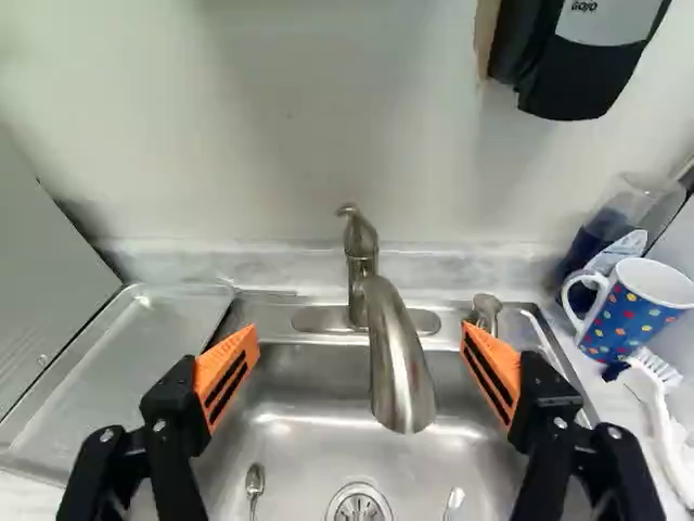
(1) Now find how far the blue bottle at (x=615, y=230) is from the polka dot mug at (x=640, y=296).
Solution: ~95 millimetres
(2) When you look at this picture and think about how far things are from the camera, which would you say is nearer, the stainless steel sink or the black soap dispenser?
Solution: The black soap dispenser
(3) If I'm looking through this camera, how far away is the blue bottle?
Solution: ~340 millimetres
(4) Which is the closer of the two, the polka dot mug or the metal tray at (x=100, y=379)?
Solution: The polka dot mug
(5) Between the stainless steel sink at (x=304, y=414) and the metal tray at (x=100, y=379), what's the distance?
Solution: ~346 millimetres
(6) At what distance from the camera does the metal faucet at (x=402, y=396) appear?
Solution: ~186 millimetres
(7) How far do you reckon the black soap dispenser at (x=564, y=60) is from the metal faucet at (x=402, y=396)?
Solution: ~307 millimetres
